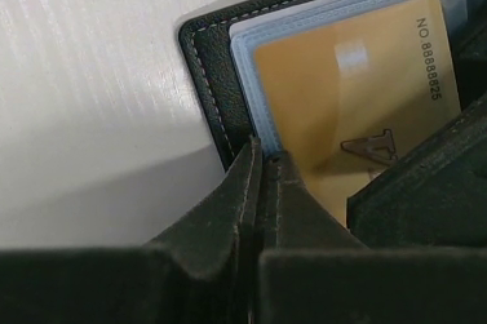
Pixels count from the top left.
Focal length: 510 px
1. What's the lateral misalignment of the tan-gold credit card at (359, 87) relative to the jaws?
Around 2.5 cm to the right.
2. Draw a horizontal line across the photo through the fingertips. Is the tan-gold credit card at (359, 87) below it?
No.
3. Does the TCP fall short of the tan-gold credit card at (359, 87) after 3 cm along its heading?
No.
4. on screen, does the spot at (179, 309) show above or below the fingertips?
In the photo, the spot at (179, 309) is below the fingertips.
